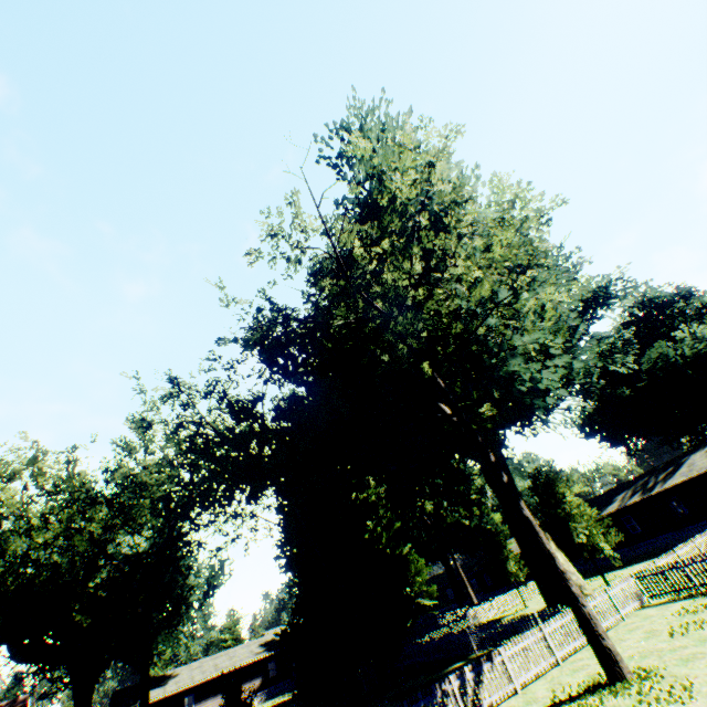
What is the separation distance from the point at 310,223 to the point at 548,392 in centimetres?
1981

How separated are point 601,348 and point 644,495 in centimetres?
1500

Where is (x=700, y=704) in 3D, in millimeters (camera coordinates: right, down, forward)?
(7548, 7620, 7680)

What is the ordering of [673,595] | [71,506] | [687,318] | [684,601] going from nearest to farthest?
[684,601] → [673,595] → [71,506] → [687,318]

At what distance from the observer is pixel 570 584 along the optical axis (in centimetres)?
1161

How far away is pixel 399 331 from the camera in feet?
47.3

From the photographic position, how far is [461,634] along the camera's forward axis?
2292 cm

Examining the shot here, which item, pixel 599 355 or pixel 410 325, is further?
pixel 599 355

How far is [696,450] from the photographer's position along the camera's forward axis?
35.6 m

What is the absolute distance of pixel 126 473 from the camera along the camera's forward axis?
26.7 metres

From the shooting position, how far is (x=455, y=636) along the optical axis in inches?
918

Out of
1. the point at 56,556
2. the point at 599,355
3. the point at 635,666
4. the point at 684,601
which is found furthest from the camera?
the point at 599,355

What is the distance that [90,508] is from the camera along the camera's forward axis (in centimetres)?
2775

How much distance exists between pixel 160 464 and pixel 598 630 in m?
21.7

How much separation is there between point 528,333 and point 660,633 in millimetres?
11993

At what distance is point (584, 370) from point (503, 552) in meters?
21.5

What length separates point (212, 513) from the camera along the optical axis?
1501 inches

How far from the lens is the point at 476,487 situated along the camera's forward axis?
5991cm

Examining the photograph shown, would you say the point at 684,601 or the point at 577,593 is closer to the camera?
the point at 577,593

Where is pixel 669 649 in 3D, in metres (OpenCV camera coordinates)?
(9.97, 9.31, 11.14)

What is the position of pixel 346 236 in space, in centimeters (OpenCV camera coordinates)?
(-30, -482, 1461)

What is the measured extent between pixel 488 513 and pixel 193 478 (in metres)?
47.9

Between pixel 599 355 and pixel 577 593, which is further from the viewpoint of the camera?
pixel 599 355
